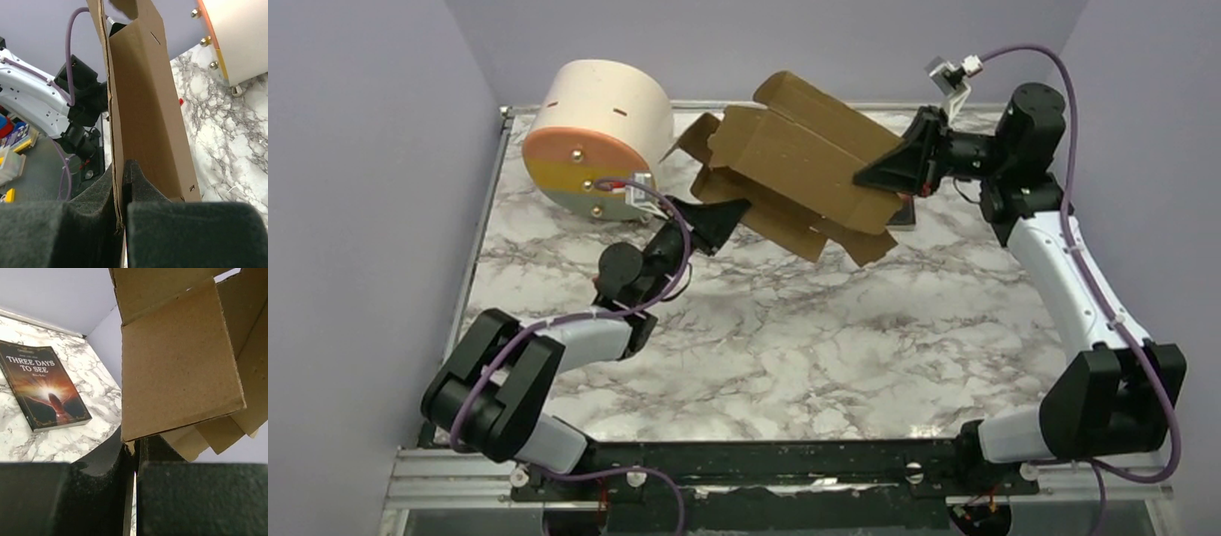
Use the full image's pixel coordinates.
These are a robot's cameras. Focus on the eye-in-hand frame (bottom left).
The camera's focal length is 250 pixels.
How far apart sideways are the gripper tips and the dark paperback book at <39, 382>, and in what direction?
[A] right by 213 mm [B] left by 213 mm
[B]

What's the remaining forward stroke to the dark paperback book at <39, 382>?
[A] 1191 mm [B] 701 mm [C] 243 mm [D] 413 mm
[C]

